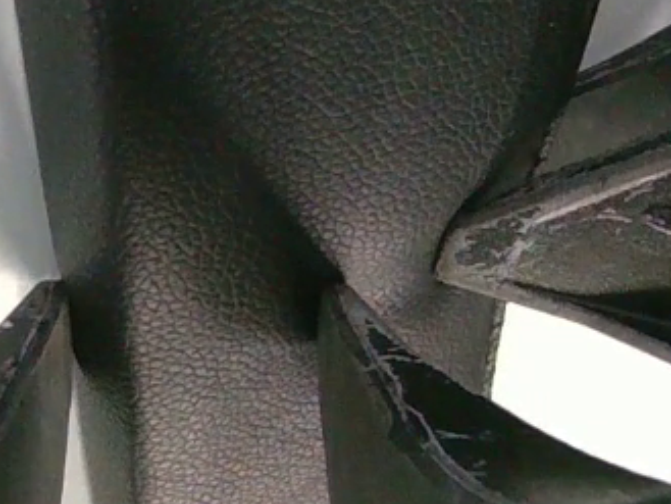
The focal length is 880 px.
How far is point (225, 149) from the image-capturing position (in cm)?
13.1

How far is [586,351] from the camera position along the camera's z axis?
277mm

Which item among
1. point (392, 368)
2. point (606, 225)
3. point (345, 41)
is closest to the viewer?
point (392, 368)

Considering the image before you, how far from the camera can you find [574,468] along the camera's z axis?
0.259ft

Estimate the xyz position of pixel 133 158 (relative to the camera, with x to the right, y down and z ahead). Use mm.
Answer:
(-29, -14, 124)

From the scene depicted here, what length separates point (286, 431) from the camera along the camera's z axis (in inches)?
6.68

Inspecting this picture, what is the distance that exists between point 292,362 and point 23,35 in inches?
2.96

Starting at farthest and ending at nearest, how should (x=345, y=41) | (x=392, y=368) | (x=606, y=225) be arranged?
(x=606, y=225)
(x=345, y=41)
(x=392, y=368)

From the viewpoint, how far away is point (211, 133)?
128 mm

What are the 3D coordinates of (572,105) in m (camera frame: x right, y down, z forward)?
(0.045, -0.029, 0.175)

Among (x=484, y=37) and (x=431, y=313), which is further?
(x=431, y=313)

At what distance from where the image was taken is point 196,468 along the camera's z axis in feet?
0.54

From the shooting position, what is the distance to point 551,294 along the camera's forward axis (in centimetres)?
16.4

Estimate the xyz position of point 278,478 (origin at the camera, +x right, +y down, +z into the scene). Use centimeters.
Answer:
(-1.2, 4.4, 17.5)

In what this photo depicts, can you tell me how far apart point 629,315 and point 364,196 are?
53 mm

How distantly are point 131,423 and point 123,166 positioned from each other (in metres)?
0.05

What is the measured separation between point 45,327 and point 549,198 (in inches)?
3.40

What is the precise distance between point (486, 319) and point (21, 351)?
0.10 metres

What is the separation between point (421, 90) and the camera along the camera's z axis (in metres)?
0.14

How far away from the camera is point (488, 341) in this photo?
18.9 cm

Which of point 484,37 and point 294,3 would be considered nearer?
point 294,3

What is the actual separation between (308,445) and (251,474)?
0.01m

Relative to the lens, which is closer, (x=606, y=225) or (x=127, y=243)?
(x=127, y=243)
